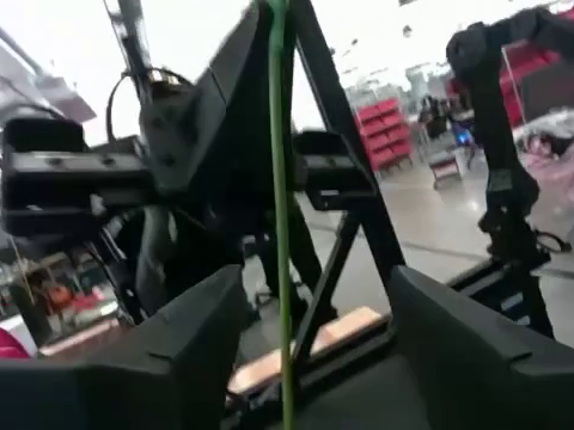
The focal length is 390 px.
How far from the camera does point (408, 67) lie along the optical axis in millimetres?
5072

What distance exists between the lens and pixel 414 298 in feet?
0.291

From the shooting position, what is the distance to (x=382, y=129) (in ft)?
17.233

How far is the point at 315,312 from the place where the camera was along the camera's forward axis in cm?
56.7

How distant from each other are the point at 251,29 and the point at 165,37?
399.0 cm

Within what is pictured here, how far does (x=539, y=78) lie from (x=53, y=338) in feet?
12.319

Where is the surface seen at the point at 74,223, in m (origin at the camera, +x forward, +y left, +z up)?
(0.157, 0.087, -0.004)

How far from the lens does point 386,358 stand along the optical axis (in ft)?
1.870

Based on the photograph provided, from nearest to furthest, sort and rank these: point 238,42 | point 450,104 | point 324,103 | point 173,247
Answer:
point 238,42 < point 173,247 < point 324,103 < point 450,104

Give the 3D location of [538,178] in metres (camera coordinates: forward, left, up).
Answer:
(2.504, -1.634, 0.237)

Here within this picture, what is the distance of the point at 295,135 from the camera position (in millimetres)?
230

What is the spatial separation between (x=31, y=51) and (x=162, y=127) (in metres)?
4.081

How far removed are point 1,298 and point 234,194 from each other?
18.184 ft

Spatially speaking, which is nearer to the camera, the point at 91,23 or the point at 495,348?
the point at 495,348

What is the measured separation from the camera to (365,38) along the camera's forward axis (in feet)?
16.119

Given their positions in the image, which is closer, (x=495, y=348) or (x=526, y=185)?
(x=495, y=348)

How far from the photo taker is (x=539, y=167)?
247.8 centimetres
